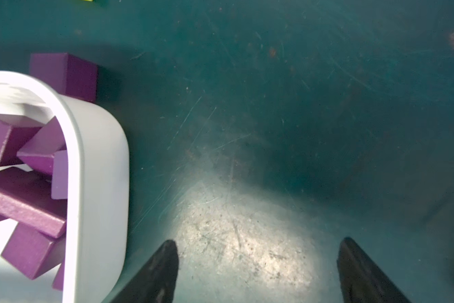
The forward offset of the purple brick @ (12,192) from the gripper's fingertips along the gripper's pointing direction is 55 mm.
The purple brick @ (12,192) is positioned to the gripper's left.
